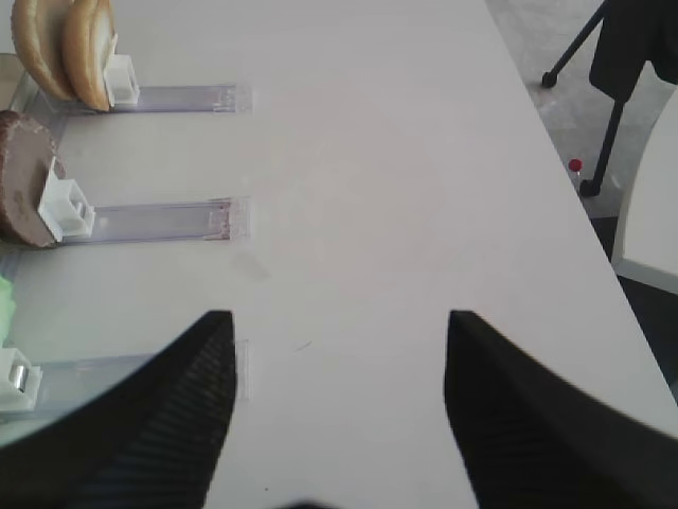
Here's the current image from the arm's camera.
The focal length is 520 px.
**Question:** For this image, determine the depth of the spot at column 423, row 108.
A: 0.158 m
B: 0.270 m
C: 0.463 m
**Answer:** C

**Question:** If you measured straight from the spot at column 433, row 322 to the spot at column 179, row 167 with a ruler, what would you get?
A: 0.092 m
B: 0.143 m
C: 0.060 m
D: 0.221 m
**Answer:** D

**Question:** which is nearer, the spot at column 315, row 456 or the spot at column 369, row 203
A: the spot at column 315, row 456
B: the spot at column 369, row 203
**Answer:** A

